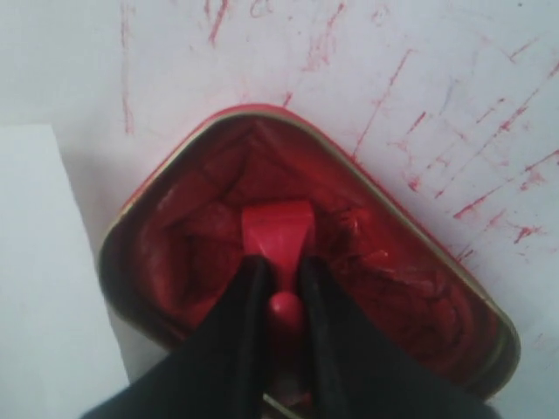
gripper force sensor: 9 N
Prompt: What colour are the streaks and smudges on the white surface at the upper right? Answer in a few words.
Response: Red

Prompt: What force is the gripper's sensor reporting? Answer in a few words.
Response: 9 N

Prompt: What depth would a depth sensor at the camera report for the spot at [277, 230] (mm)?
Response: 114 millimeters

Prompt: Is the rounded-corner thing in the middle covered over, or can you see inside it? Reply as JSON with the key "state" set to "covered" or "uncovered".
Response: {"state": "uncovered"}

Prompt: I'm checking: the spot at pixel [80, 92] further than 240 millimeters from the camera? Answer yes or no.
Response: no

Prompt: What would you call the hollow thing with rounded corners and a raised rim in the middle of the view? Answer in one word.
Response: Container

Prompt: Which lies at a shorter distance from the camera: the spot at pixel [240, 277] or the spot at pixel [302, 75]?
Response: the spot at pixel [240, 277]

